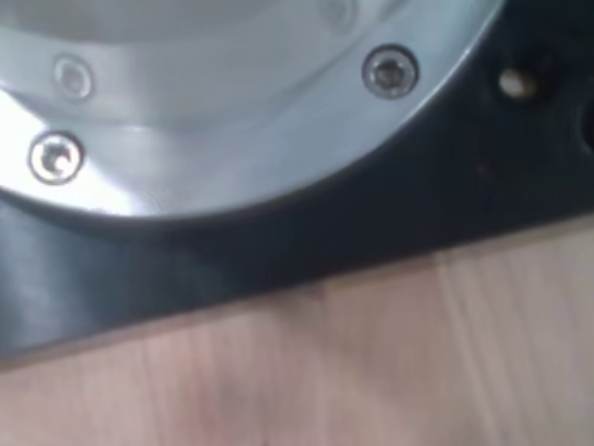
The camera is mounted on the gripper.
Q1. Can you estimate how far the wooden desk at (x=386, y=411) is from the spot at (x=144, y=203)? Tell me briefly.
A1. Best guess: 51 mm.

Q2. How far apart are the spot at (x=559, y=140) and the spot at (x=219, y=355) in real space, point to point? Tell me briefly.
A2. It's about 65 mm.

Q3. For this image, determine the depth of the wooden desk at (x=386, y=411). Tell me briefly.
A3. Somewhere near 171 mm.

Q4. Along the viewing direction, how far away is the spot at (x=219, y=355)? Tell me briefly.
A4. Estimated at 174 mm.

